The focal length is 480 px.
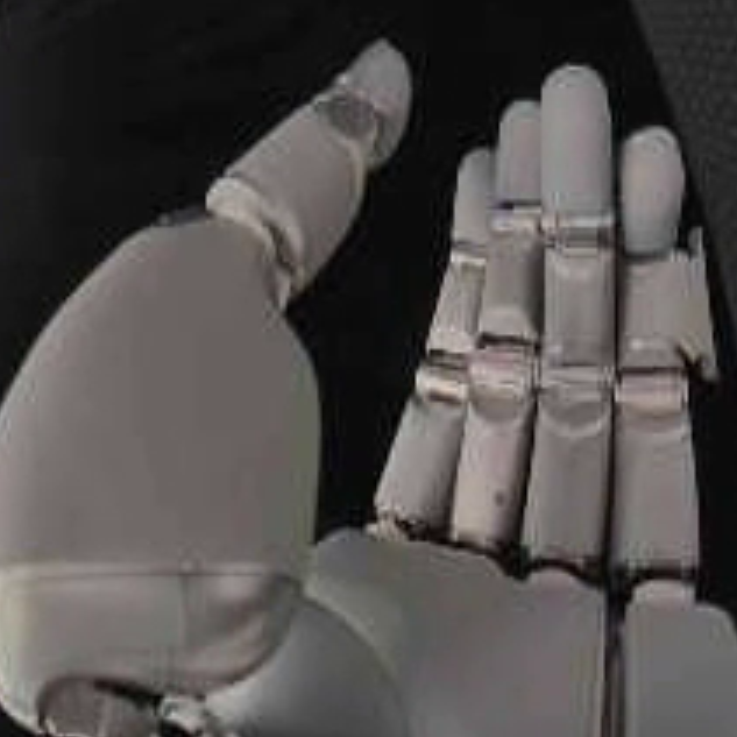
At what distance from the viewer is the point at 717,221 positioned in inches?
10.12

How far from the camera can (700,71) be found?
0.768 ft

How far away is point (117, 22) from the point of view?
93.6 cm

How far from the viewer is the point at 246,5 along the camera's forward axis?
82.2 cm

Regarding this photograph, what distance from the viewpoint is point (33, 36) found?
41.54 inches

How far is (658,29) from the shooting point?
0.277 metres

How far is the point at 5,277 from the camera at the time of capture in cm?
91.5

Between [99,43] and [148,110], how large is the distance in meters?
0.318

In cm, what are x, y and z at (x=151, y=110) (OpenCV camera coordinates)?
(-44.6, -41.2, 84.5)

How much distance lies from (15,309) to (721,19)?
1.213 metres

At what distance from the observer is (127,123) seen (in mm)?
861

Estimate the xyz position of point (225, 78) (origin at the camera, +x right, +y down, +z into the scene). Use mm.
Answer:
(-275, -436, 804)

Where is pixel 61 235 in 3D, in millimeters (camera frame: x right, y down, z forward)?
(-659, -206, 870)

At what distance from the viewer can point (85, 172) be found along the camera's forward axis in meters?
0.877
